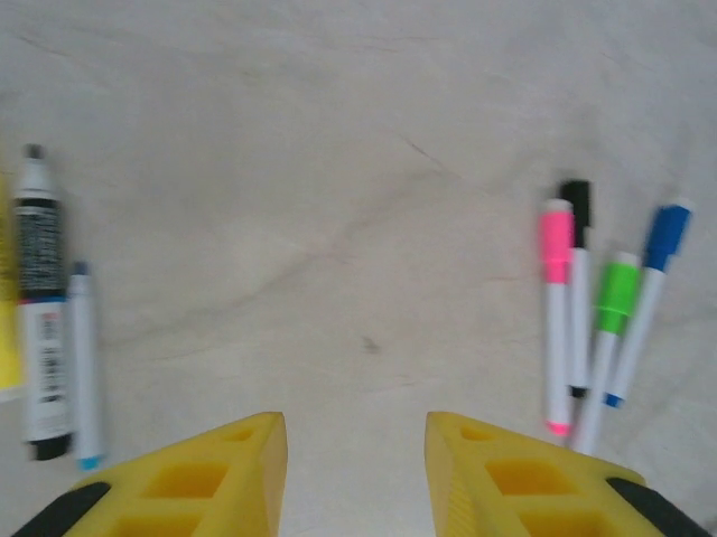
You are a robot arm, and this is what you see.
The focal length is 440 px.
measured distance the thick black-and-white marker located at 43,324 to the point at 266,65 (centimeters): 15
z offset the point at 257,55 from the thick black-and-white marker located at 43,324 (centimeters): 4
the point at 231,165 depth (centimeters): 21
the point at 104,484 distance from viewpoint (centimeters): 6
